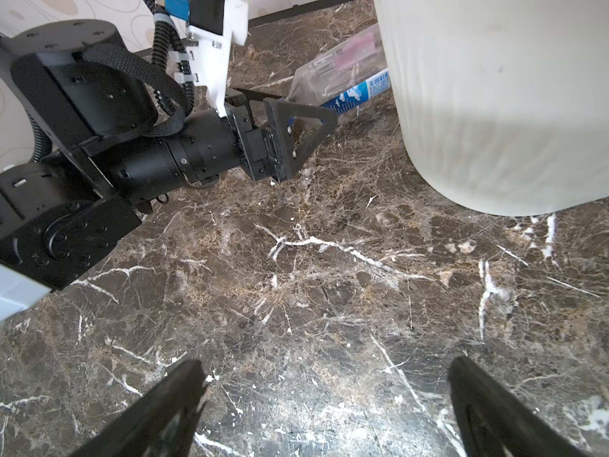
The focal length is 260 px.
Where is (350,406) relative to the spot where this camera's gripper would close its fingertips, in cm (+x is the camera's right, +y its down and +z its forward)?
(4.3, 12.9, 17.7)

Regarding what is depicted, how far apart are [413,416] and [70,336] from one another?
54.5cm

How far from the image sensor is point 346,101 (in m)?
0.282

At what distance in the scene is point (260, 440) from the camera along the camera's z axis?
30.7 cm

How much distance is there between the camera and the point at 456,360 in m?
0.088

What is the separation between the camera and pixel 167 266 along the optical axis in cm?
40.5

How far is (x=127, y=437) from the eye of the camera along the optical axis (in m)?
0.067

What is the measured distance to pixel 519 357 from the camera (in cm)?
21.8

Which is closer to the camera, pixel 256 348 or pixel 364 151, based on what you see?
pixel 364 151

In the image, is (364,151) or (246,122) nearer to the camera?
(246,122)

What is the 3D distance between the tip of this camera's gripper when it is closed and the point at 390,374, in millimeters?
207

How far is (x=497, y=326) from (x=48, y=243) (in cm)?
36.9

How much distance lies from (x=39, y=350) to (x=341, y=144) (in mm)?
618

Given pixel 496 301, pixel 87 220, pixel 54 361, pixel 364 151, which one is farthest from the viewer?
pixel 54 361

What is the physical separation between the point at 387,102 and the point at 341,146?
7.3 cm

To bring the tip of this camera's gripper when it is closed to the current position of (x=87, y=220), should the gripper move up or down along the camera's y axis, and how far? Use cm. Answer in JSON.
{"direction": "up", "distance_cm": 5.5}

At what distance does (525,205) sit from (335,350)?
230 millimetres

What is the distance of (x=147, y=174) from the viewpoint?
234mm

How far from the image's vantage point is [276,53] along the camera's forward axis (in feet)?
1.255

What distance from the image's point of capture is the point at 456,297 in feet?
0.803

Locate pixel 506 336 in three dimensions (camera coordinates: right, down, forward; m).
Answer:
(0.190, 0.095, 0.224)

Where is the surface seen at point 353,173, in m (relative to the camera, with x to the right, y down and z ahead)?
(0.062, -0.063, 0.307)

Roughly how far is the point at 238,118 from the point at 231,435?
13.42 inches

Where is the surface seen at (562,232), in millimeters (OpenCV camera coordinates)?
(240, 4, 217)

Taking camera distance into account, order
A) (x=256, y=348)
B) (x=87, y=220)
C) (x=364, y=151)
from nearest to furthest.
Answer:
(x=87, y=220) → (x=364, y=151) → (x=256, y=348)

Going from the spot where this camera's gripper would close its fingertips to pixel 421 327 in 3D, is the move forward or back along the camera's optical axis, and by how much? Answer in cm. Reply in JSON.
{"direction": "forward", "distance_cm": 16.0}

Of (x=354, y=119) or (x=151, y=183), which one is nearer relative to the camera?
(x=151, y=183)
